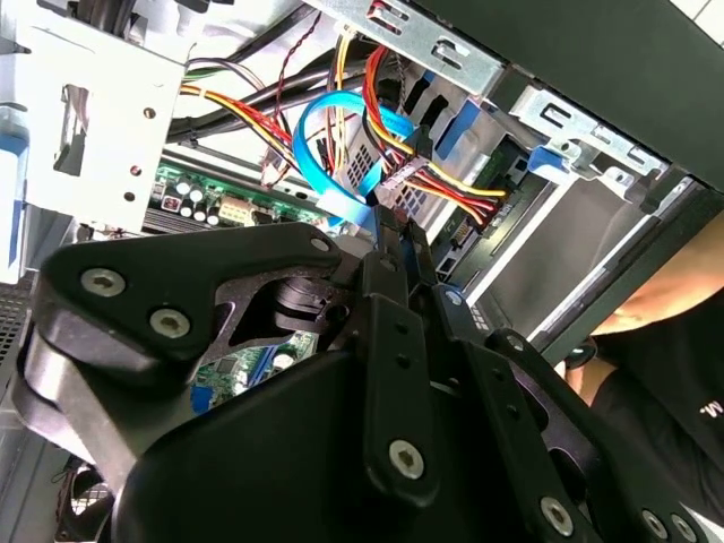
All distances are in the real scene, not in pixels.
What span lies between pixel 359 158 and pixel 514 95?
160mm

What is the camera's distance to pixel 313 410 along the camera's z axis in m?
0.075

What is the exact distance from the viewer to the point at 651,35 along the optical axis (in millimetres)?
138

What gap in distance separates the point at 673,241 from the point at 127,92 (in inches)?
8.82

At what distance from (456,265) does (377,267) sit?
0.100m

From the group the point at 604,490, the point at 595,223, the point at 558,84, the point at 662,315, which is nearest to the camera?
the point at 604,490

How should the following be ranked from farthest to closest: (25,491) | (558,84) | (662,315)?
(662,315), (25,491), (558,84)

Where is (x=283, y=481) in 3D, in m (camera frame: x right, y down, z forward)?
(-0.011, 0.029, 0.061)

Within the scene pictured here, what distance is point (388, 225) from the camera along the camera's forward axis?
151 mm

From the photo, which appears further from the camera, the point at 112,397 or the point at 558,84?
the point at 558,84

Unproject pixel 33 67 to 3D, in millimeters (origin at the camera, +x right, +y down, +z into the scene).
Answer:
(-87, -54, 117)

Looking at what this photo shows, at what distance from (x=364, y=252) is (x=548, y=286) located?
166mm

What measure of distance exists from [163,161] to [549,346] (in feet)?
0.853

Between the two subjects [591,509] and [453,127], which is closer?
[591,509]

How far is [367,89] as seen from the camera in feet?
0.537

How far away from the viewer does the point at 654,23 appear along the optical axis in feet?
0.444

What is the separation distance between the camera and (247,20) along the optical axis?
26.0 cm

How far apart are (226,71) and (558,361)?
0.843 feet

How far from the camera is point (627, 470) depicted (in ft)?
0.294

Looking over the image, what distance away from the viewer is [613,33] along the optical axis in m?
0.135

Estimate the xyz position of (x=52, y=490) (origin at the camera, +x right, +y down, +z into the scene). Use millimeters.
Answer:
(-229, 165, 329)

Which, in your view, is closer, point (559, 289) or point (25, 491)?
point (559, 289)

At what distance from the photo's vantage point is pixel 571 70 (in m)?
0.140
